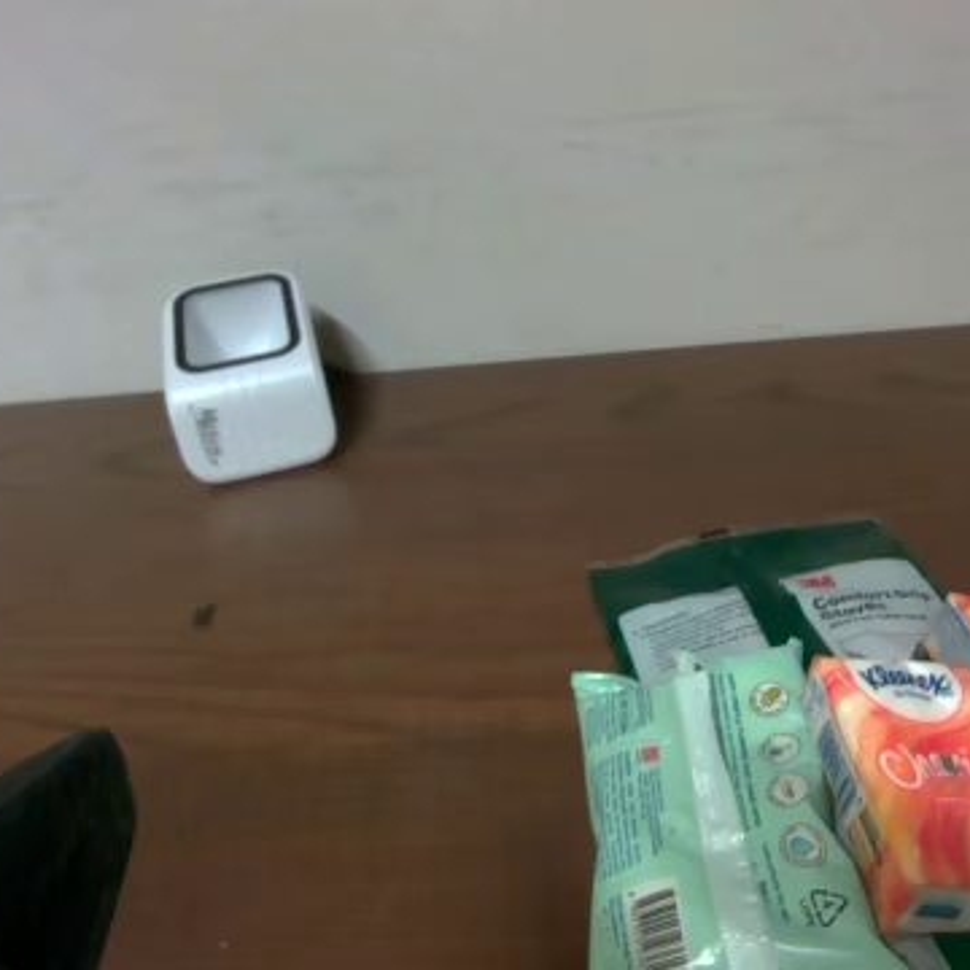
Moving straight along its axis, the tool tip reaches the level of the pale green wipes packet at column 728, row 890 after 9.5 cm.
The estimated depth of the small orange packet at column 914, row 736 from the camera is 24.6 cm.
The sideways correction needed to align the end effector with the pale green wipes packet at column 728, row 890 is 4.6 cm right.
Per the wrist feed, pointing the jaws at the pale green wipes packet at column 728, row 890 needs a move down.
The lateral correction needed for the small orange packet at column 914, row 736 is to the right.
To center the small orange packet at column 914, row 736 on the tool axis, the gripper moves 10.1 cm right and 9.7 cm down.
